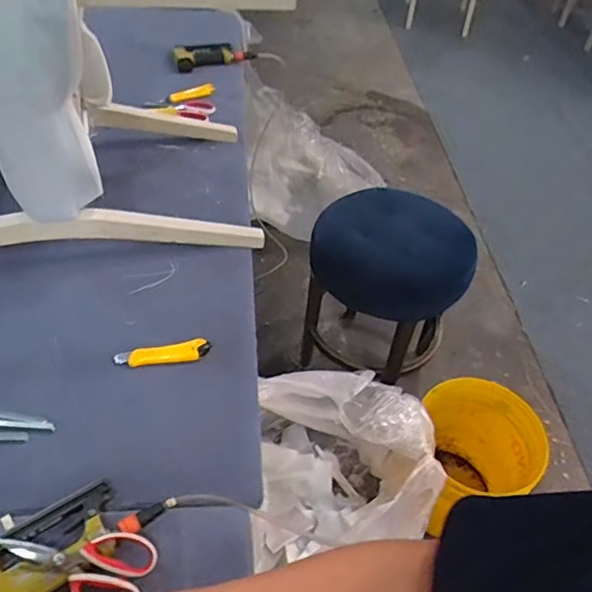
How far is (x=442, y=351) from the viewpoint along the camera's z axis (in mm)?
1878

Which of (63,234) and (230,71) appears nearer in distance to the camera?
(63,234)

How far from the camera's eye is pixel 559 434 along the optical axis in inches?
66.96

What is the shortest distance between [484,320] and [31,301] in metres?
1.51

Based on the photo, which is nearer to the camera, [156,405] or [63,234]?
[156,405]

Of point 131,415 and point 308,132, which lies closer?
point 131,415

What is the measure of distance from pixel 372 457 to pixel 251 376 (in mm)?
555

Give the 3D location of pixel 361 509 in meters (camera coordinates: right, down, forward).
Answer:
(0.161, 0.527, 1.381)

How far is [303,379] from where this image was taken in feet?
3.88

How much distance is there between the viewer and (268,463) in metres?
1.50

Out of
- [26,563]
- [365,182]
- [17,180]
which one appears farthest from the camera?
[365,182]

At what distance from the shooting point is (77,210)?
1066mm

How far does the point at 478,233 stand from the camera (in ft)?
8.66

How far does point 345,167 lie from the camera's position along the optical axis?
2.46 m

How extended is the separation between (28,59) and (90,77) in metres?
0.49

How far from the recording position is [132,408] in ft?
2.99

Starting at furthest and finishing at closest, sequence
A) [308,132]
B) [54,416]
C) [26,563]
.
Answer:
[308,132], [54,416], [26,563]

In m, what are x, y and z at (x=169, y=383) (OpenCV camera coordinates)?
(-0.211, 0.146, 0.936)

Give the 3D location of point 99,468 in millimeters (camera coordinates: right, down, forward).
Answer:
(-302, 266, 863)

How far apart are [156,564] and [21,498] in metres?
0.23

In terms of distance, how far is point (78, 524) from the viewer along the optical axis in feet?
2.55

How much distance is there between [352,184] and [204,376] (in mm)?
1716

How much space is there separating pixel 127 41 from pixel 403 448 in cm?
136.3
